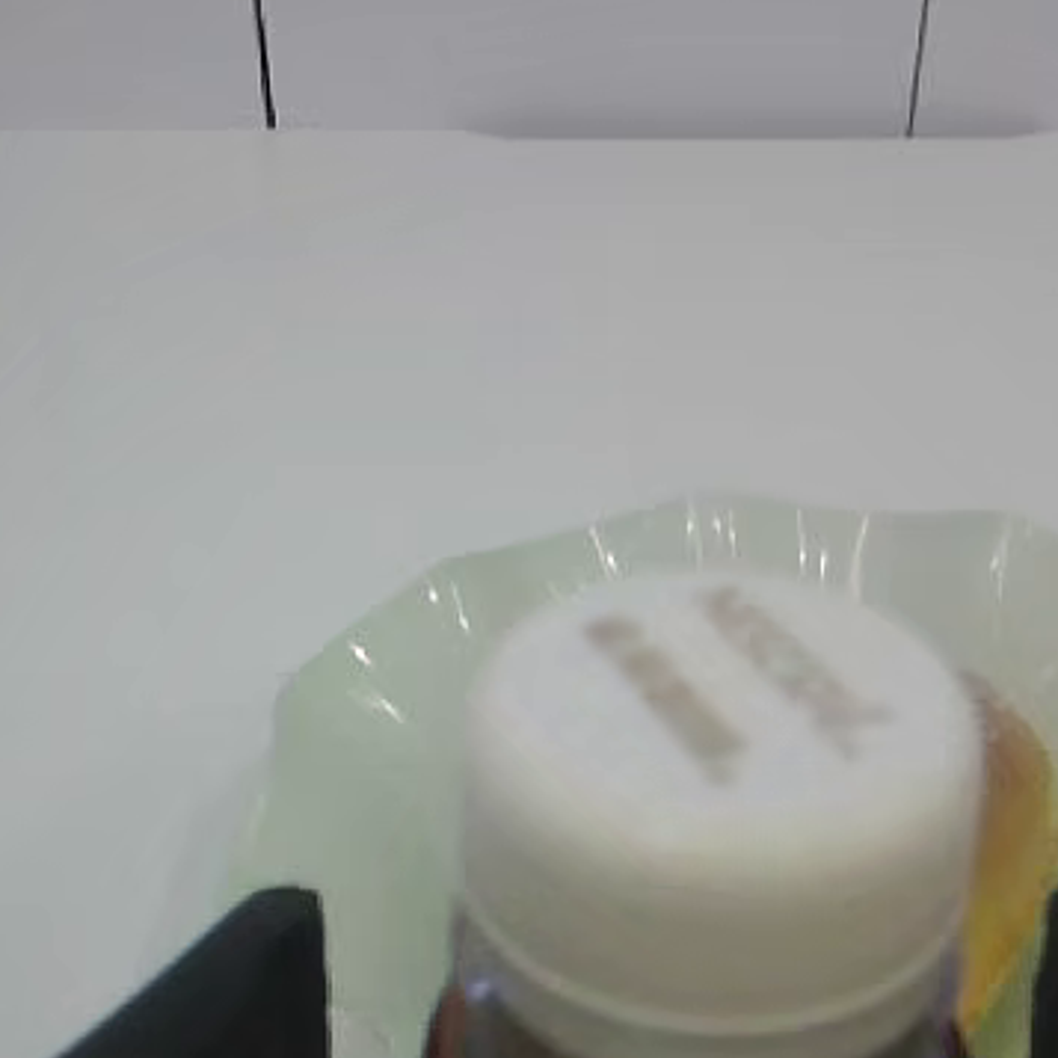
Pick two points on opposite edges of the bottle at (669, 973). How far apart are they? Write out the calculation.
Actual size ≈ 3.2 cm
Opposite edges: (453, 962), (956, 988)
Apparent size = sqrt((956 - 453)^2 + (988 - 962)^2) = 504 px
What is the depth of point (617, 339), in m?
0.61
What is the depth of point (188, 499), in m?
0.47
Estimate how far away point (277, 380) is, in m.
0.56
